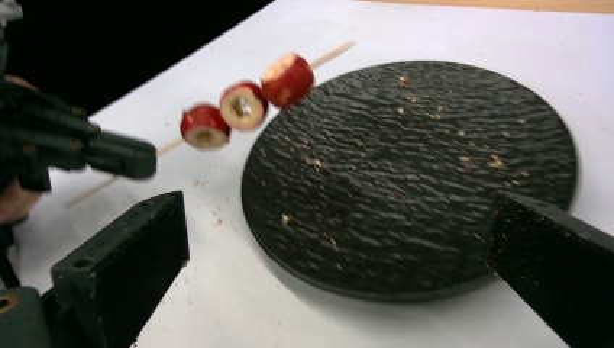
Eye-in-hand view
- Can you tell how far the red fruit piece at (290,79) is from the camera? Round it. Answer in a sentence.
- From the viewpoint of this photo, the red fruit piece at (290,79) is 17 centimetres away.
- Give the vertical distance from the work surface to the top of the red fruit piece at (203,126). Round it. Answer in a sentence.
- The top of the red fruit piece at (203,126) is 8 centimetres above the work surface.
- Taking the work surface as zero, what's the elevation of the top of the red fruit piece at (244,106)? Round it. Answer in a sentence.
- The top of the red fruit piece at (244,106) is 9 centimetres above the work surface.
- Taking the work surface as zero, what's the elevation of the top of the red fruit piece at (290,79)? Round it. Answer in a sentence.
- Measured up from the work surface, the highest point of the red fruit piece at (290,79) is at 10 centimetres.
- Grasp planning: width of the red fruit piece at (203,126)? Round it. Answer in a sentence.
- The real-world width of the red fruit piece at (203,126) is close to 3 centimetres.
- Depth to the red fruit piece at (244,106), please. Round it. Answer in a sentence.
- Measured from the camera, the red fruit piece at (244,106) is 19 centimetres away.
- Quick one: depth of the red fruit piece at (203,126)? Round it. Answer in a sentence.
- The picture puts the red fruit piece at (203,126) at a depth of 19 centimetres.
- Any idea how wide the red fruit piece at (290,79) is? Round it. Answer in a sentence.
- In reality, the red fruit piece at (290,79) is 3 centimetres wide.
